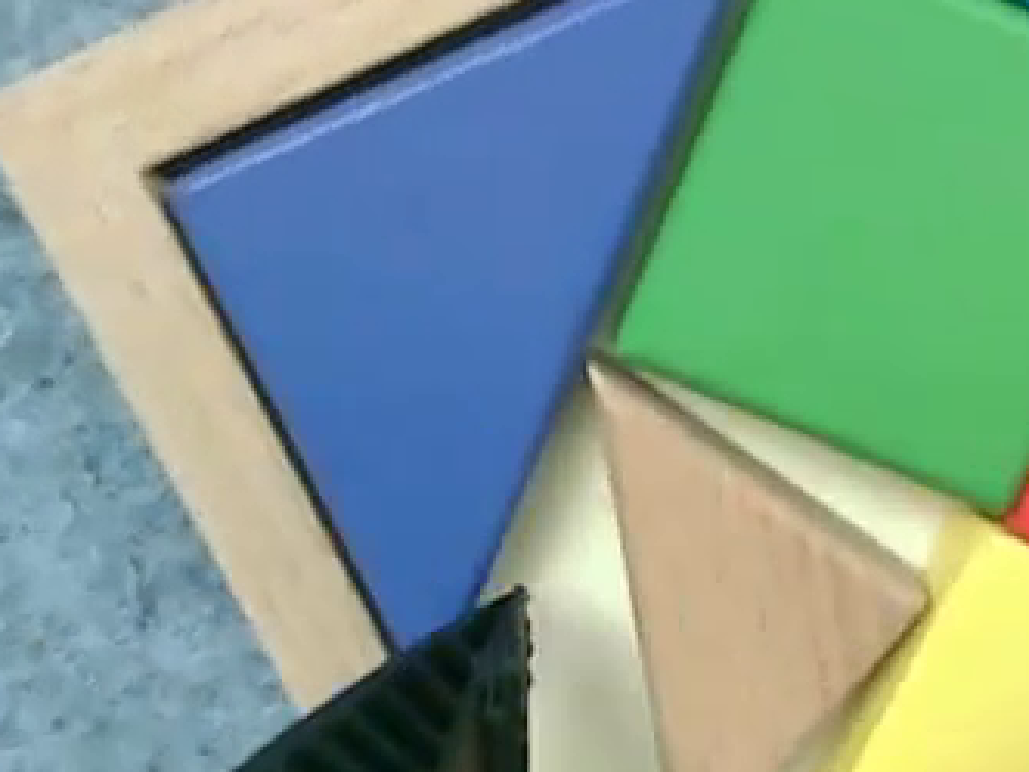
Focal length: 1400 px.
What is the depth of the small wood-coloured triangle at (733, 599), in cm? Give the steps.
True span ≈ 2.4 cm
Edges: (636, 617), (907, 567)
Span in pixels = √((907 − 636)² + (617 − 567)²) = 276 px
Distance from the camera = focal length × true span ÷ span in pixels = 1400 × 2.4 ÷ 276 = 12.2 cm
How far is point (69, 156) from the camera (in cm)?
10.8
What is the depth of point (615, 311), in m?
0.114
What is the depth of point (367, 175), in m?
0.108
